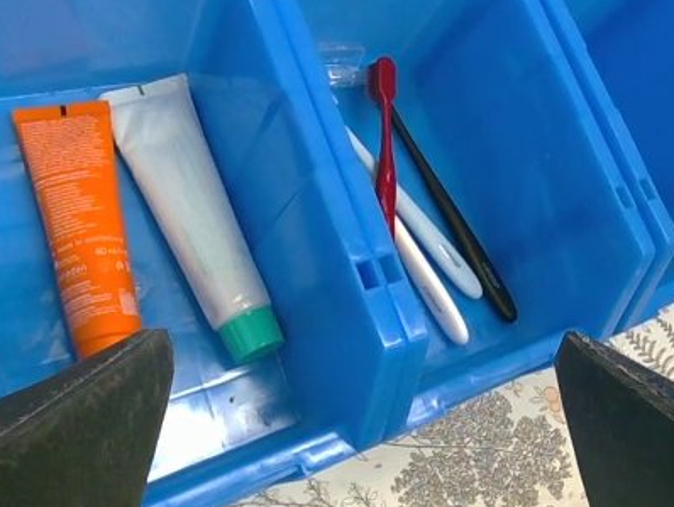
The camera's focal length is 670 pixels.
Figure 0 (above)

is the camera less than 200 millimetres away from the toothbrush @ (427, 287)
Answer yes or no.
no

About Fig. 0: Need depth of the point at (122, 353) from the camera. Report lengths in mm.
125 millimetres

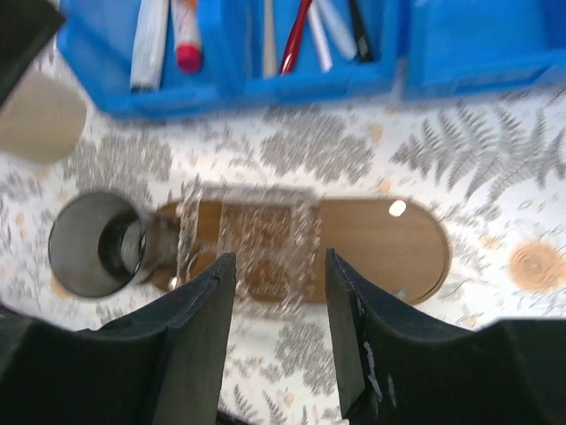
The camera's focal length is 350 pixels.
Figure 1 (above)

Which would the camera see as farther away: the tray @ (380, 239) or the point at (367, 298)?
the tray @ (380, 239)

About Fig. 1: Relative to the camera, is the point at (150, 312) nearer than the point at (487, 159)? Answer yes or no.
yes

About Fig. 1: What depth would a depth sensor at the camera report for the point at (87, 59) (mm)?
340 millimetres

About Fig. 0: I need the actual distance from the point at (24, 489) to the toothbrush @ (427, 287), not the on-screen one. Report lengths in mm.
309 millimetres

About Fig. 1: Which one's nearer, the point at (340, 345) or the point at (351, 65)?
the point at (340, 345)

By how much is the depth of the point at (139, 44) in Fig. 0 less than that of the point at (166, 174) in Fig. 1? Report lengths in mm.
67 millimetres

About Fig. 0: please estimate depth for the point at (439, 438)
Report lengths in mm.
370 millimetres

